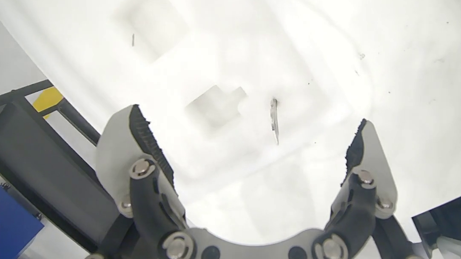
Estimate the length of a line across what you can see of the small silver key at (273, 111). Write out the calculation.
Physical span: about 3.3 cm
Edges: (273, 98), (274, 135)
Span in the image = sqrt((274 - 273)^2 + (135 - 98)^2) = 37 px
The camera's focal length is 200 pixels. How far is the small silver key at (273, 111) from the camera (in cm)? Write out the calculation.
Depth = focal length * physical span / span in the image = 200 * 3.3 / 37 = 17.8 cm
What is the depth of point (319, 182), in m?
0.254
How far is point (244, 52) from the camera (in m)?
0.154
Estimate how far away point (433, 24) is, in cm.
17.6
